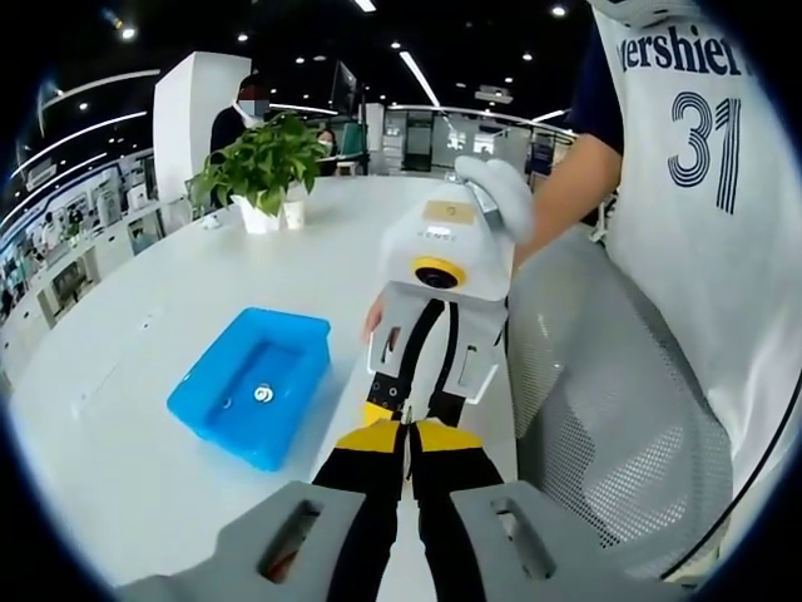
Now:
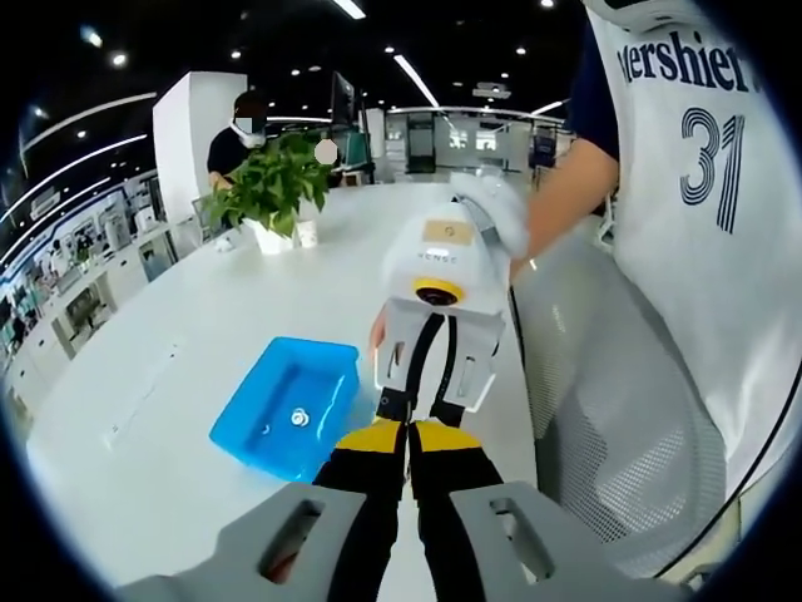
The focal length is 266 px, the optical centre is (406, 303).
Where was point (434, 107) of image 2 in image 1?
[435, 106]
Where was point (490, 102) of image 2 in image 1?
[491, 106]
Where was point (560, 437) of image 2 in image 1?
[544, 436]
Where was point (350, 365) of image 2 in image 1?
[321, 340]
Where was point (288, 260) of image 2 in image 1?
[273, 240]
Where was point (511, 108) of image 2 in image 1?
[512, 114]
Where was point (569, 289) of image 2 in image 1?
[558, 282]
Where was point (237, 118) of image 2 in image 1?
[240, 100]
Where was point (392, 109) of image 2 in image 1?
[393, 105]
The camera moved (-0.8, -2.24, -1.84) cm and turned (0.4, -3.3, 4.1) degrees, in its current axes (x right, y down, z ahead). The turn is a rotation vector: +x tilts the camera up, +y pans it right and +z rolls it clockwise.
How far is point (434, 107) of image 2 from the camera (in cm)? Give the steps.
Match in image 1: (435, 106)
Lens distortion: too large to triangulate
Estimated depth ≈ 471.7 cm
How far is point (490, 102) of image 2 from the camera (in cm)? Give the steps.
Match in image 1: (491, 106)
Lens distortion: too large to triangulate
Estimated depth ≈ 438.6 cm
